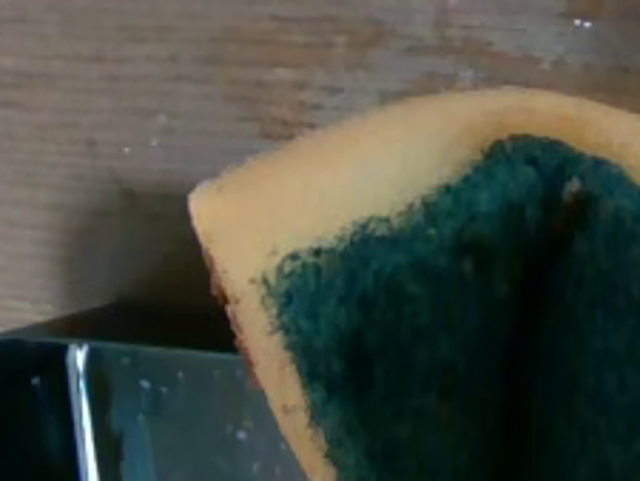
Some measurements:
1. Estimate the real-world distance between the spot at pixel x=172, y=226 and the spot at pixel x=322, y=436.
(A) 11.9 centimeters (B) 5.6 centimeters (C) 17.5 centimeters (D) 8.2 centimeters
(C) 17.5 centimeters
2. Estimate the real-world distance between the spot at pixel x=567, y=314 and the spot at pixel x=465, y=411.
1.1 centimeters
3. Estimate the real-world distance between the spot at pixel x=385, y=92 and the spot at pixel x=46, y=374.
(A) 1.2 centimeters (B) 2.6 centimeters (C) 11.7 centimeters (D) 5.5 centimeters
(C) 11.7 centimeters
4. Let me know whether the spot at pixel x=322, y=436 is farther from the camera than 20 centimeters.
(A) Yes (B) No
(B) No
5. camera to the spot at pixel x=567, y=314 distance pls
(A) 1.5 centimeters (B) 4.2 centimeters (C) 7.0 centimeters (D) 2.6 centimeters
(C) 7.0 centimeters
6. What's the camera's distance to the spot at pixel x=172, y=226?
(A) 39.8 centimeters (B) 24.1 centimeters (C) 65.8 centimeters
(B) 24.1 centimeters
